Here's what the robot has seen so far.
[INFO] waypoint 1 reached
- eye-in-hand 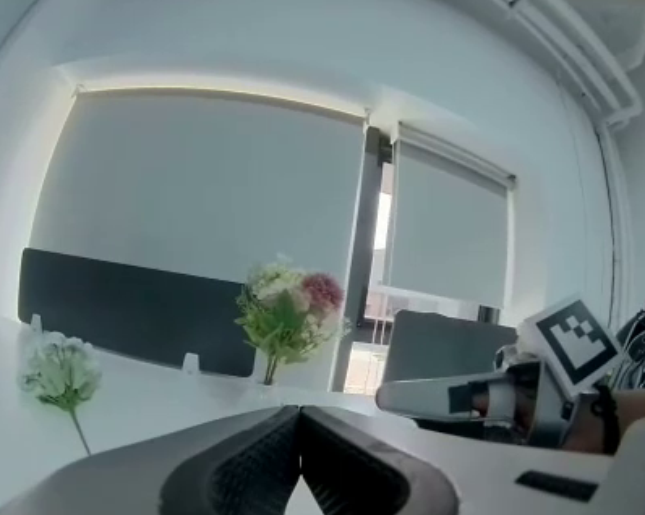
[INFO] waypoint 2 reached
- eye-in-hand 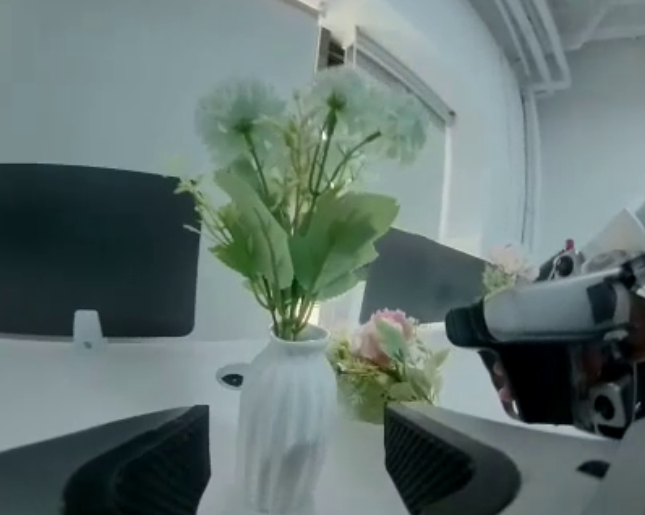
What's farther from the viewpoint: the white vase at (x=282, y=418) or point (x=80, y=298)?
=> point (x=80, y=298)
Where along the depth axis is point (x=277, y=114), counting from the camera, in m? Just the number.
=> 0.123
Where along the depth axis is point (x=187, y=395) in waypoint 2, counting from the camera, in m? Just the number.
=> 0.214
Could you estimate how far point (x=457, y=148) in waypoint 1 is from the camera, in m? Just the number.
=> 1.027
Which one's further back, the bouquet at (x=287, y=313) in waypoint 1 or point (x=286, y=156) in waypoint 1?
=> point (x=286, y=156) in waypoint 1
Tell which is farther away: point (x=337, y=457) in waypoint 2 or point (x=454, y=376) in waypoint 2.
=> point (x=454, y=376) in waypoint 2
